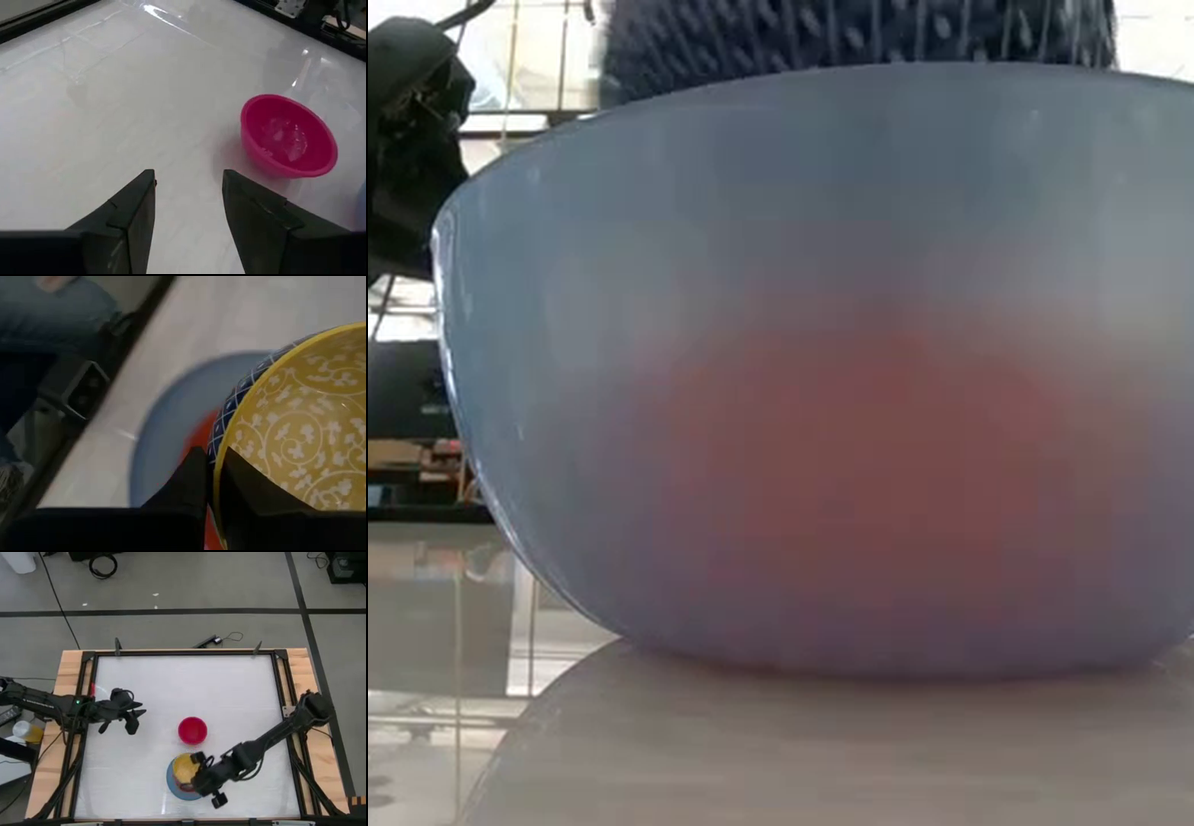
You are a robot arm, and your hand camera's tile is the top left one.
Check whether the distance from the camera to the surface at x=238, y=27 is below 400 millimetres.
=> No
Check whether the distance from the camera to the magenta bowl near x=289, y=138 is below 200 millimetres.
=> No
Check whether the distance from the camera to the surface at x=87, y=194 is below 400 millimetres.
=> Yes
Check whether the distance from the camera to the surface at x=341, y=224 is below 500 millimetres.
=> Yes
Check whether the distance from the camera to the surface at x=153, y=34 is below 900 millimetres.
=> Yes
